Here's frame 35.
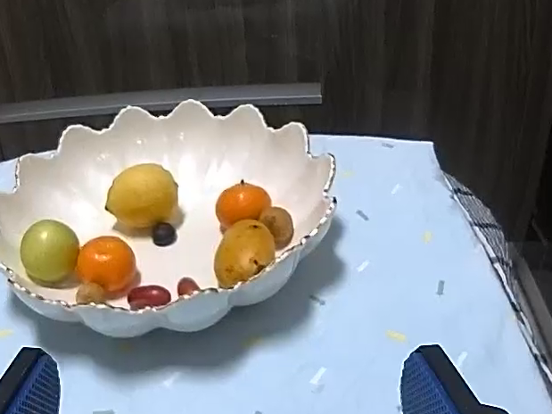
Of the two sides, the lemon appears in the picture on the left.
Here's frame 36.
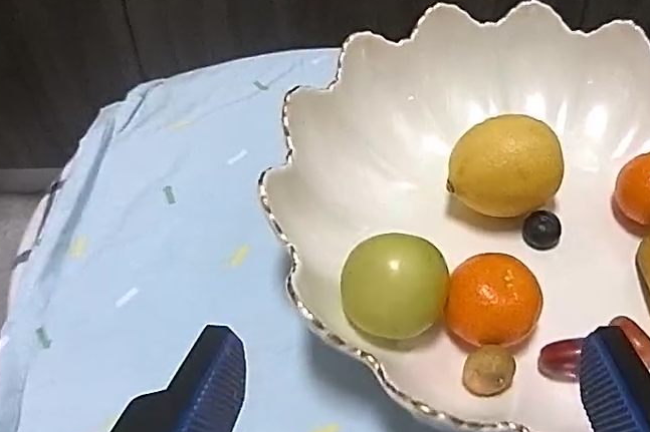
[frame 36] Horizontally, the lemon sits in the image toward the right.
